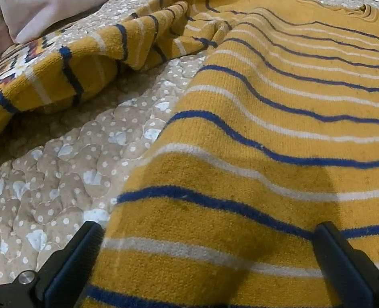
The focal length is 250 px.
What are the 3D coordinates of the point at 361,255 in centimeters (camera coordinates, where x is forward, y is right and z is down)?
(7.0, 6.3, 3.8)

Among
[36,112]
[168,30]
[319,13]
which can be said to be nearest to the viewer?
[36,112]

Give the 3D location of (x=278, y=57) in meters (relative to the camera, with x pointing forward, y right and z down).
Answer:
(0.183, 0.073, -0.080)

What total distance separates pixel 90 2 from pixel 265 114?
423 millimetres

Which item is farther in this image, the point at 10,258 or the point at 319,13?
the point at 319,13

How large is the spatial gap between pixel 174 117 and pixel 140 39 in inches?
3.05

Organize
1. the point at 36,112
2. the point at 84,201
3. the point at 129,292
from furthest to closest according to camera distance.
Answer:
the point at 36,112 > the point at 84,201 > the point at 129,292

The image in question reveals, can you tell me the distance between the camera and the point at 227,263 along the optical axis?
0.083 m

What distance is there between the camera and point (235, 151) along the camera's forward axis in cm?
11.4

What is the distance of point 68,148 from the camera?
14.9 centimetres

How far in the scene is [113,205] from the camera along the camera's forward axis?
0.394 feet

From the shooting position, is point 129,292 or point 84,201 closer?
point 129,292

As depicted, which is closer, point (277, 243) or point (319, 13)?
point (277, 243)

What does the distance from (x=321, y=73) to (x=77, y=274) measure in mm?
209

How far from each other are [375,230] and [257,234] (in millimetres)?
61

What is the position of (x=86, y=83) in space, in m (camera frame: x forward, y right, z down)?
(0.144, -0.067, -0.044)

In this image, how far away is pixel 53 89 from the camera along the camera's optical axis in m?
0.125

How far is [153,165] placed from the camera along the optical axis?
10.0cm

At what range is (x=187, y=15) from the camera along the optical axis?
0.257 m

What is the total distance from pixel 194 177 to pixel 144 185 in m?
0.020

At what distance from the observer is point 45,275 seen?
0.220 ft

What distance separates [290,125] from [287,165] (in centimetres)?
3.2

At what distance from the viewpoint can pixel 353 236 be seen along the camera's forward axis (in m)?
0.091
